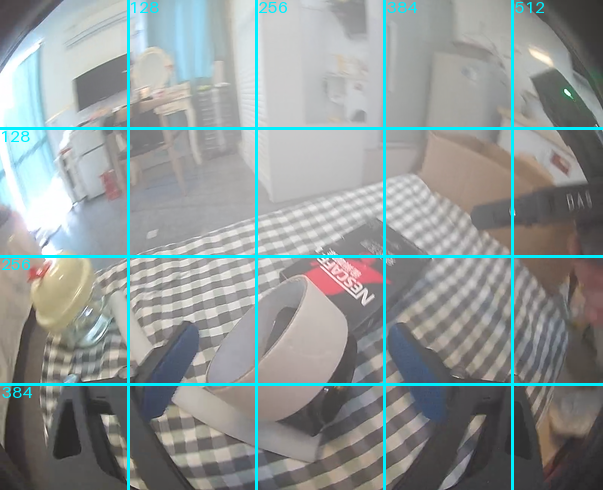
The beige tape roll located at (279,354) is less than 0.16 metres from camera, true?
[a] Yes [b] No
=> [a]
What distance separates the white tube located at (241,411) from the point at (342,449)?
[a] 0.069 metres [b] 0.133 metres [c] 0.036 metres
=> [a]
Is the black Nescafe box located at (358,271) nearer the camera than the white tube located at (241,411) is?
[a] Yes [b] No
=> [b]
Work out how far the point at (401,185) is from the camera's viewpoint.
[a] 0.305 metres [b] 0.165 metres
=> [a]
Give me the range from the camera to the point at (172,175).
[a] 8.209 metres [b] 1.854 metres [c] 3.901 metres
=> [b]
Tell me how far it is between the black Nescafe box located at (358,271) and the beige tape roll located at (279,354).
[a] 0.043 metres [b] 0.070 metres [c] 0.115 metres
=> [c]
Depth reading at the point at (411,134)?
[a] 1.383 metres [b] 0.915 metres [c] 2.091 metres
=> [a]
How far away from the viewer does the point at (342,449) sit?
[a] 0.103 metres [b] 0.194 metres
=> [a]
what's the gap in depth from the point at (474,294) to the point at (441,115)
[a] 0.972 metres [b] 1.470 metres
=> [a]
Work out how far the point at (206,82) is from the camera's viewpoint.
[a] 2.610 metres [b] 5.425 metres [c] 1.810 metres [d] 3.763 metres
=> [c]
